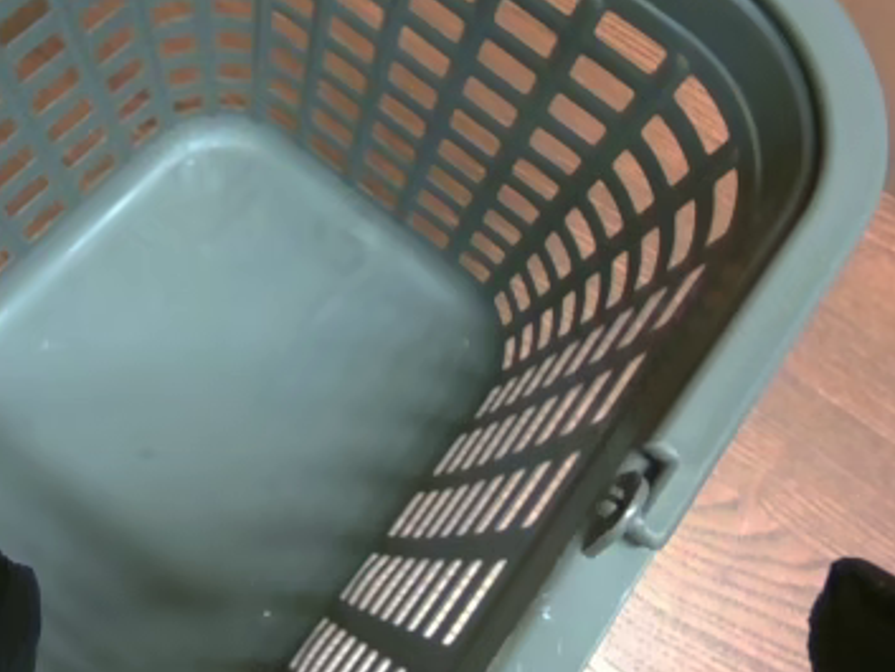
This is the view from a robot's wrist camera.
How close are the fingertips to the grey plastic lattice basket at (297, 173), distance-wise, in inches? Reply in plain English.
Right now, the grey plastic lattice basket at (297, 173) is 16.0 inches from the gripper tips.
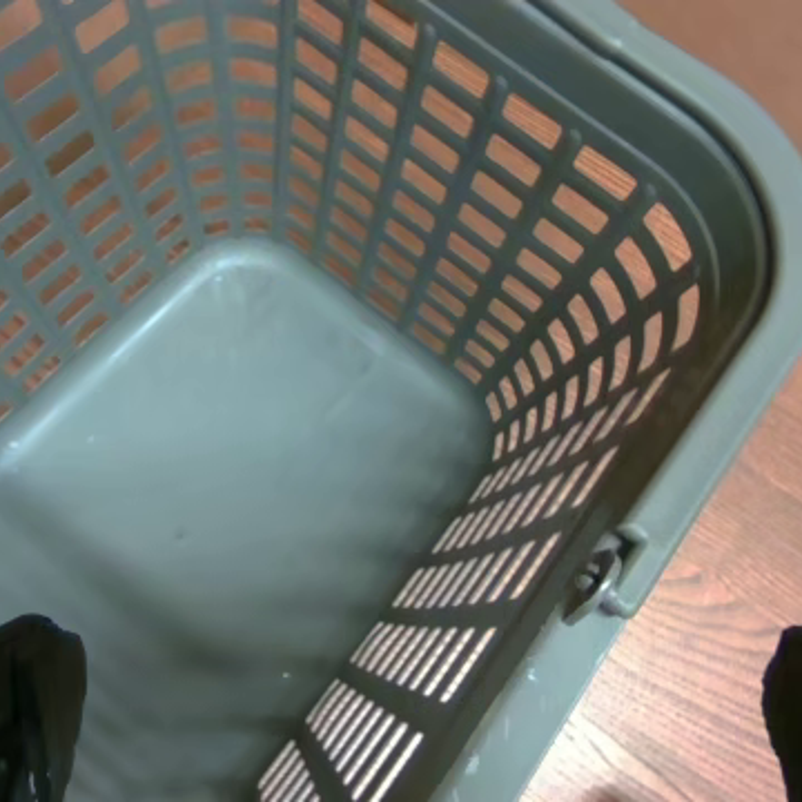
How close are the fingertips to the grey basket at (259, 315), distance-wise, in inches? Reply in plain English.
Right now, the grey basket at (259, 315) is 15.7 inches from the gripper tips.
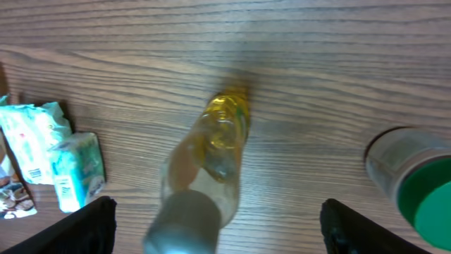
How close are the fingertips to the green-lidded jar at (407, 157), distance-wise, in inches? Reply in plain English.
Right now, the green-lidded jar at (407, 157) is 6.7 inches from the gripper tips.
